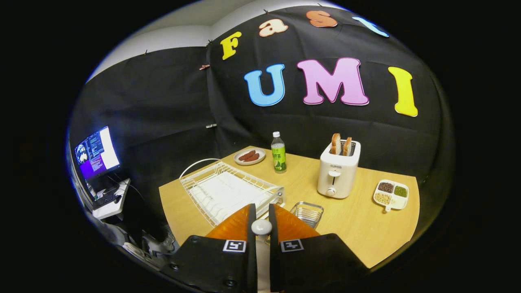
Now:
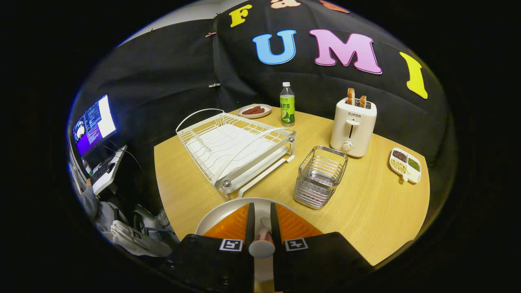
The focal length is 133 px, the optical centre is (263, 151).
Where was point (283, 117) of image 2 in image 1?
[275, 166]
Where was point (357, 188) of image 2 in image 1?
[339, 227]
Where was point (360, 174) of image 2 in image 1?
[342, 213]
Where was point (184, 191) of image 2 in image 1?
[194, 233]
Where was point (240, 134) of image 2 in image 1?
[237, 182]
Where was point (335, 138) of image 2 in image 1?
[321, 185]
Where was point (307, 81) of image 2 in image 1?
[296, 122]
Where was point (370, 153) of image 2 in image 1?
[355, 190]
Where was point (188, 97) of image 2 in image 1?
[187, 137]
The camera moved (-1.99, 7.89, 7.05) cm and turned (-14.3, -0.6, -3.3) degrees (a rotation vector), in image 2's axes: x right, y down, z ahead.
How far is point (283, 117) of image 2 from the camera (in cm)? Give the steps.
Same point in image 1: (275, 166)
Lens distortion: too large to triangulate
Estimated depth ≈ 51.0 cm
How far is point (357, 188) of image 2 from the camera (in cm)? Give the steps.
Same point in image 1: (339, 227)
Lens distortion: too large to triangulate
Estimated depth ≈ 24.4 cm
